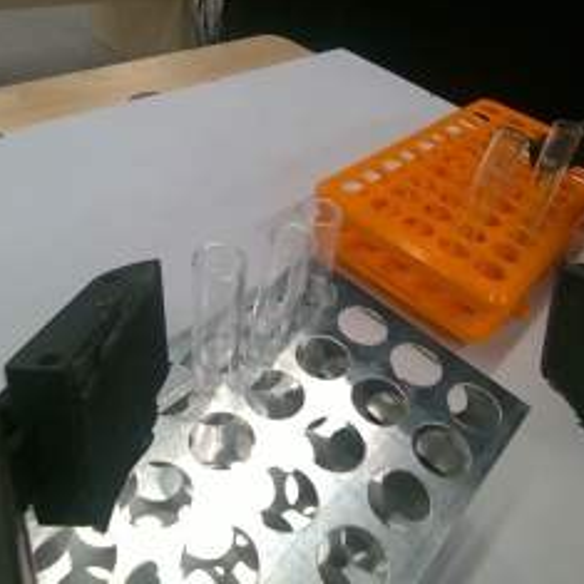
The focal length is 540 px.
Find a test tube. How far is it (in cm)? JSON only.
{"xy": [565, 130], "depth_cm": 26.3}
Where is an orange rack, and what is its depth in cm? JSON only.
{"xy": [398, 192], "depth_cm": 32.4}
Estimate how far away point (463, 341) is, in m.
0.305
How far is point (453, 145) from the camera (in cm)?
37.9
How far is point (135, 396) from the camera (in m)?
0.084
